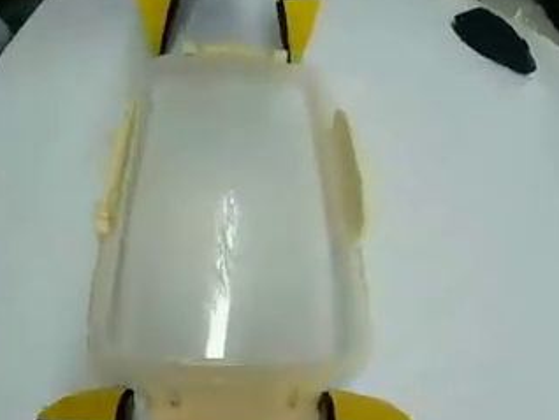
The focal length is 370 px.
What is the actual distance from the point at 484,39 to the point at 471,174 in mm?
190

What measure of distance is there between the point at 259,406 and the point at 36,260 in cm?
11.3

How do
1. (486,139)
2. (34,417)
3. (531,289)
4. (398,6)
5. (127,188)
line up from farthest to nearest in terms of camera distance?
(398,6) → (486,139) → (531,289) → (127,188) → (34,417)

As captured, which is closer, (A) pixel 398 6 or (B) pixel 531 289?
(B) pixel 531 289

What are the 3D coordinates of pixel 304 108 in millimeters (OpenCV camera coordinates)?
(16, -59, 211)

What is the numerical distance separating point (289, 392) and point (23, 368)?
4.20 inches

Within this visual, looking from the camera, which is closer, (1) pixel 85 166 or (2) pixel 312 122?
(1) pixel 85 166

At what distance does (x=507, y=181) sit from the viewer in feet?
0.729

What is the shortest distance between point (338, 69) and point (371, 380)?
0.628 feet

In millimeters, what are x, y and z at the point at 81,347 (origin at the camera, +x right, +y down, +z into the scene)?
(-77, 56, 124)

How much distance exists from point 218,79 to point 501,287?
0.673 ft

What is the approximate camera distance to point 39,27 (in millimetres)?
214

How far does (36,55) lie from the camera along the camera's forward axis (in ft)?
0.647

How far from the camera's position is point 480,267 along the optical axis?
0.183 meters

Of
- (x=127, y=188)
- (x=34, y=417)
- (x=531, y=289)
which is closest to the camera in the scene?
(x=34, y=417)

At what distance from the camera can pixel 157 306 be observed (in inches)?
5.50

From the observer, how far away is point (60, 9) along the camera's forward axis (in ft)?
0.747

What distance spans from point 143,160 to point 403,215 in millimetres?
136

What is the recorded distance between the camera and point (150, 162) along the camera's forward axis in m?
0.172

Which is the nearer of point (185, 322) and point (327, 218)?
point (185, 322)

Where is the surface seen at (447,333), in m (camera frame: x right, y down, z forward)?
(0.084, 0.059, 0.161)

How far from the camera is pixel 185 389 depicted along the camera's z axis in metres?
0.119

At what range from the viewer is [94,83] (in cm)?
19.2
